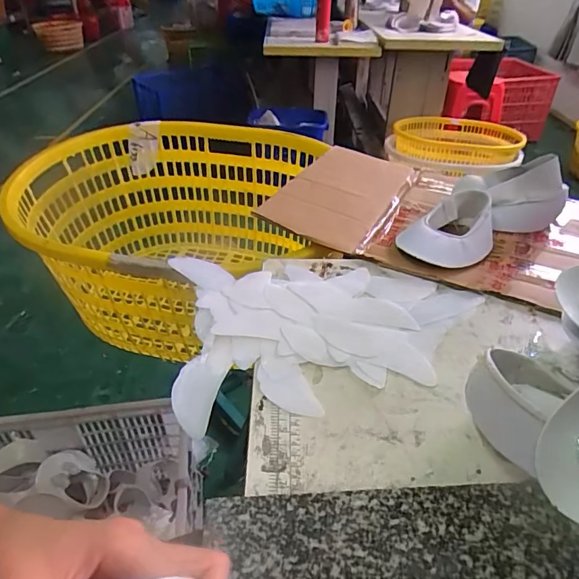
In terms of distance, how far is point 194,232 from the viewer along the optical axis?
113.9 cm

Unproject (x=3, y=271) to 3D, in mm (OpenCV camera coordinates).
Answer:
(-1216, -76, 1963)

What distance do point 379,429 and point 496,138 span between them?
2382 mm

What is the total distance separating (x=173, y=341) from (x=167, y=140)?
0.470m

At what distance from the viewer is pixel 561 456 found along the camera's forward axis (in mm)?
337

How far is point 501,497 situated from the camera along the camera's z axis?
0.341m

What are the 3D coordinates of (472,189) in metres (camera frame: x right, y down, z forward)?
(0.264, -0.144, 0.668)

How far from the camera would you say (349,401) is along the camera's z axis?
1.420 ft

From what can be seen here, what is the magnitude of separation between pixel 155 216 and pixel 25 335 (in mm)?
909

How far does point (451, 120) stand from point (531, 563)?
102.42 inches

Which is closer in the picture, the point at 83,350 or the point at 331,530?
the point at 331,530

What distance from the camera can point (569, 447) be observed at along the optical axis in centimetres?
33.6

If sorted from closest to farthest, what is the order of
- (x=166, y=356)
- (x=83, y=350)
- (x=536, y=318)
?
(x=536, y=318) → (x=166, y=356) → (x=83, y=350)

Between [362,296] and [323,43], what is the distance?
1927 mm

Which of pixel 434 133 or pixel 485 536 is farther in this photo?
pixel 434 133

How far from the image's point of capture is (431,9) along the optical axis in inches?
96.99

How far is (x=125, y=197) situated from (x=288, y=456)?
83.8cm

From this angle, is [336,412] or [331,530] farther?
[336,412]

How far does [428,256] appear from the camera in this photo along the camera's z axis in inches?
23.61

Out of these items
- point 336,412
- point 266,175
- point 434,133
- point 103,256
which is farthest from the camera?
point 434,133

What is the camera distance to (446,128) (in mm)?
2534

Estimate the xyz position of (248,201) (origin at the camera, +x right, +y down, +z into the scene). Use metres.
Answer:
(-0.094, -0.200, 1.058)

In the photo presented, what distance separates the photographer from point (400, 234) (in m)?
0.633
